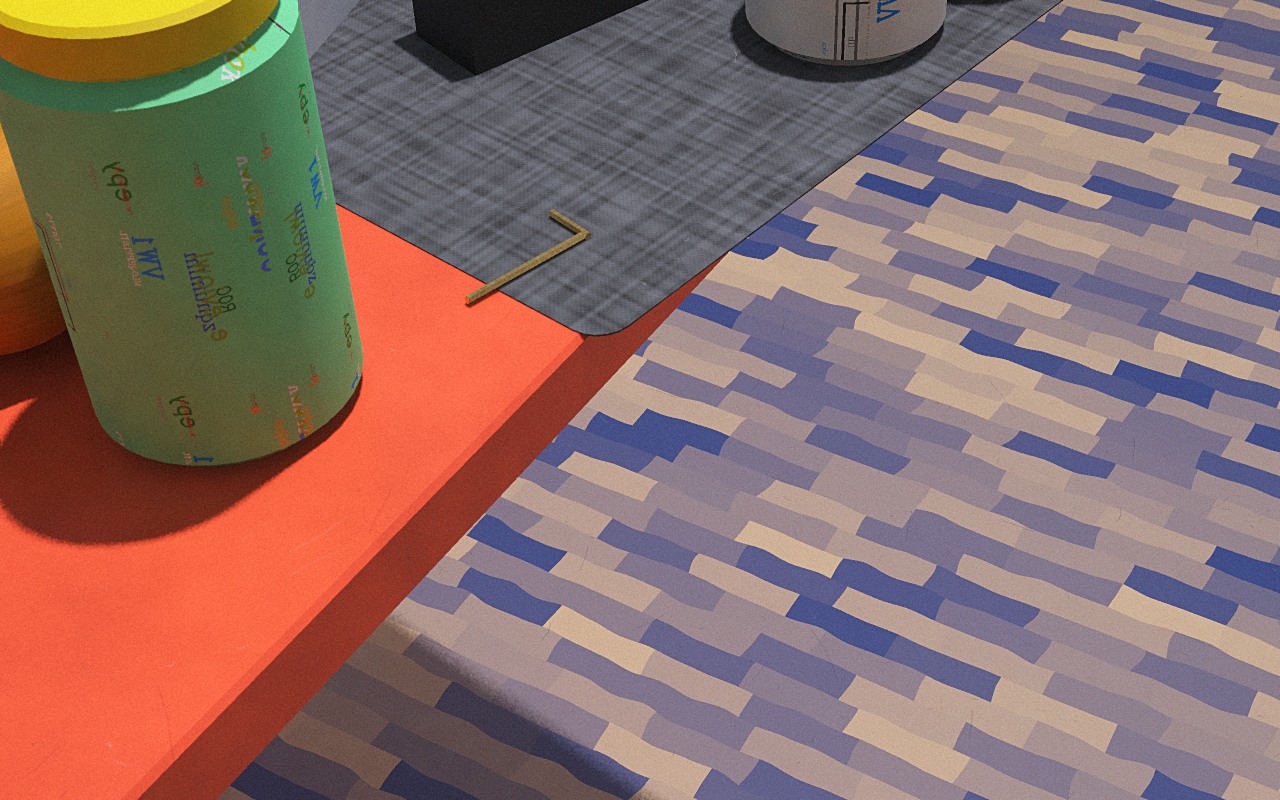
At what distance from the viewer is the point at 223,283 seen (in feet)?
1.537

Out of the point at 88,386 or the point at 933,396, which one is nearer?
the point at 88,386

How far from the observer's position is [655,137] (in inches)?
24.95

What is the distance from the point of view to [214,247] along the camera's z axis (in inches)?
18.13

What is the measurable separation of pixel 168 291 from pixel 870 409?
1.259m

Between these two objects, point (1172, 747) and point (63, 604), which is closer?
point (63, 604)

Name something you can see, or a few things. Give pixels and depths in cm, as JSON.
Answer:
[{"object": "hex key", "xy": [536, 260], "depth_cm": 57.8}]

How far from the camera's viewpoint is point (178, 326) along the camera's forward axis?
473mm

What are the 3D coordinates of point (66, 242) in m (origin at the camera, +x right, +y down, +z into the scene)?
(-0.149, -0.041, 0.463)

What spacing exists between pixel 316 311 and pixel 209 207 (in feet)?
0.175

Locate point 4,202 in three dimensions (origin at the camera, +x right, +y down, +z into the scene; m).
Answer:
(-0.183, -0.057, 0.513)

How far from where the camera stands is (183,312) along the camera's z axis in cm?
47.1

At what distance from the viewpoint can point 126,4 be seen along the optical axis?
42.7cm

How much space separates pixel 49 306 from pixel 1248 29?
1.919m

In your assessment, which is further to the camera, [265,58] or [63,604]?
[63,604]

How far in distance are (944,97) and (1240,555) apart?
75.6 cm

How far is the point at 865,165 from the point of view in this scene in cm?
198.0

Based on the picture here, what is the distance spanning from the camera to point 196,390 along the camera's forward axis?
1.602ft
